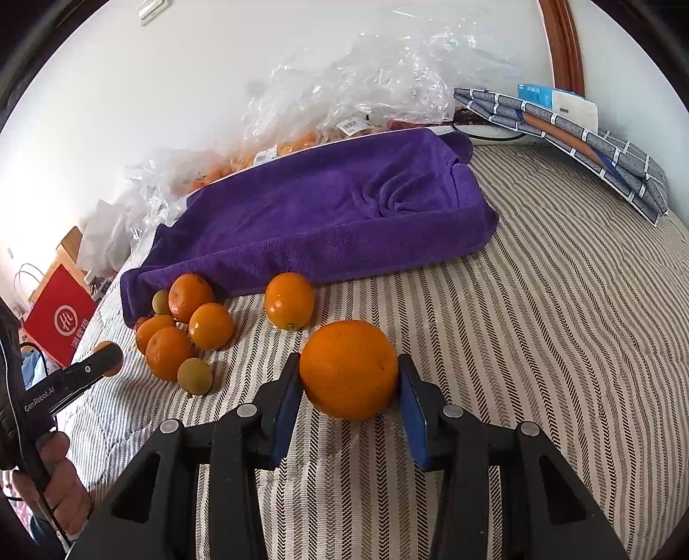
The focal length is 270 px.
**Question:** Find any towel. Give the pixel, then the depth in m. Return JSON.
**Answer:** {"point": [327, 216], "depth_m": 0.235}

**Question:** If you measured from the camera, would the spot at pixel <128, 253> or the spot at pixel <426, 477> be closer? Return JSON.
**Answer:** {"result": "spot at pixel <426, 477>"}

**Question:** Please report the distance between the lens and the spot at pixel <360, 228>. I need it in m. Return JSON.
**Answer:** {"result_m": 0.155}

